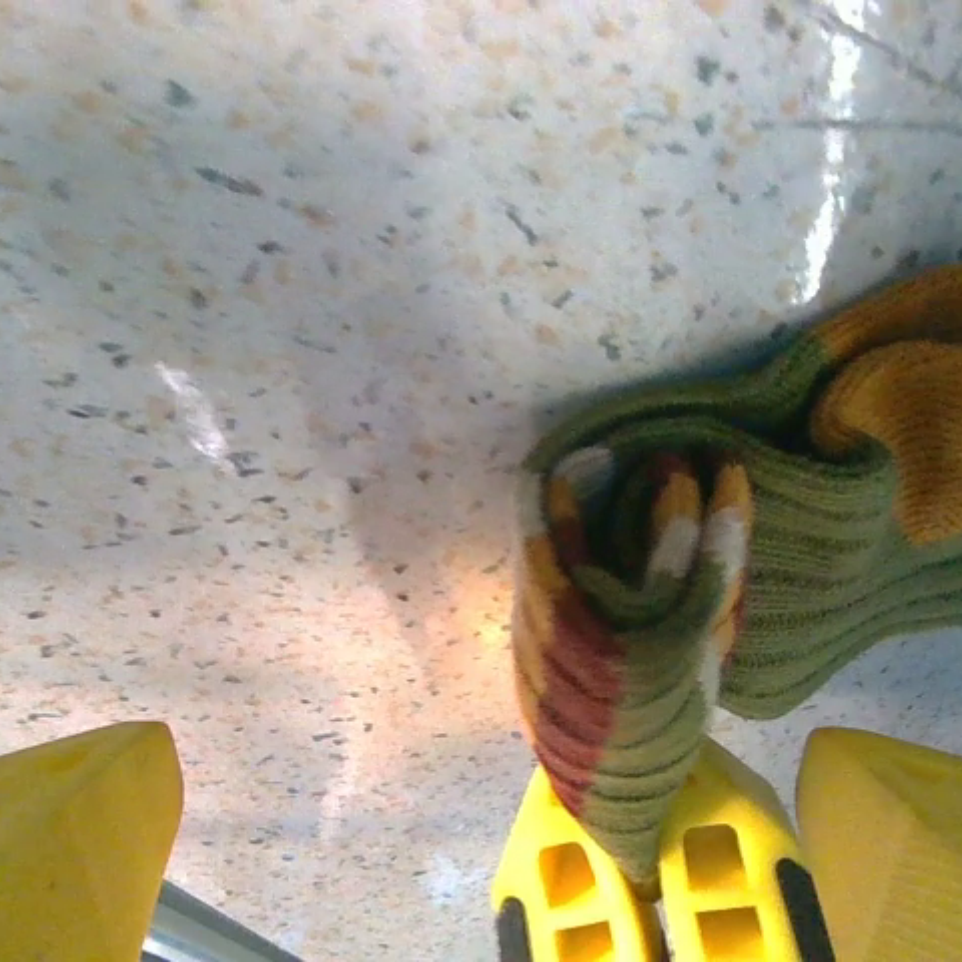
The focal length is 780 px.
The lateral and vertical move bringing the gripper in line with the sock located at [908, 475] is 6.7 centimeters right and 1.8 centimeters up.
The forward offset of the sock located at [908, 475] from the gripper's fingertips along the approach axis is 4.3 centimeters.
